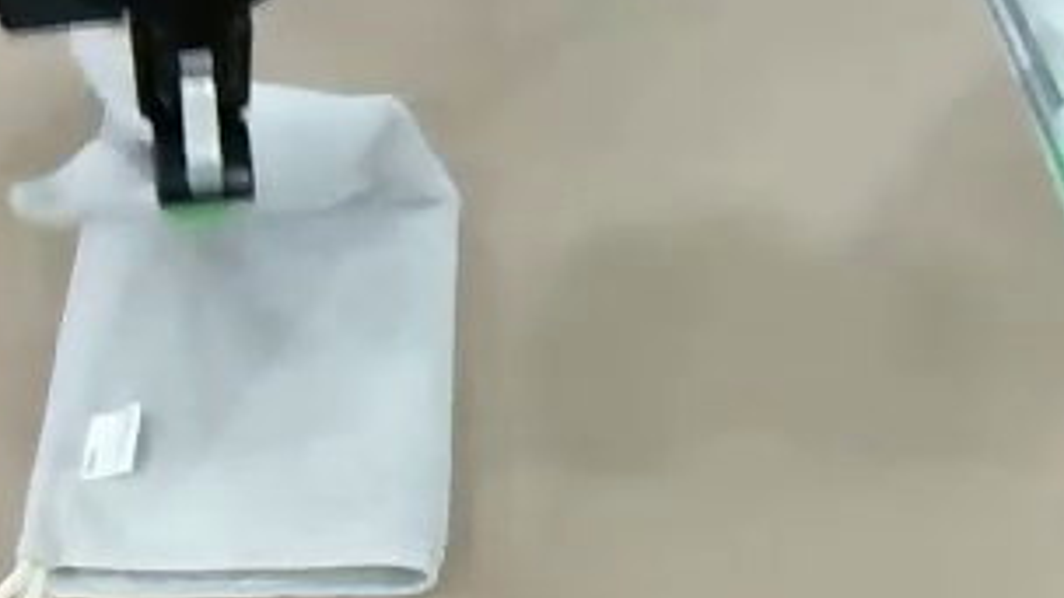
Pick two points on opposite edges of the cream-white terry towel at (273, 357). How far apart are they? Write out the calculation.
Physical span ≈ 17.3 cm
Edges: (60, 341), (454, 372)
Span in pixels = √((454 − 60)² + (372 − 341)²) = 395 px
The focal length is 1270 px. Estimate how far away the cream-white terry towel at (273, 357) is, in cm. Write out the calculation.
Depth = focal length × physical span ÷ span in pixels = 1270 × 17.3 ÷ 395 = 55.6 cm
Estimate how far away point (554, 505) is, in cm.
49.0
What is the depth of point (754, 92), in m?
0.623
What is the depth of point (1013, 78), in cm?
63.2
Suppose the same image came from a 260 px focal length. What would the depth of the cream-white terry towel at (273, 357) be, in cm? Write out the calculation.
Depth = focal length × physical span ÷ span in pixels = 260 × 17.3 ÷ 395 = 11.4 cm
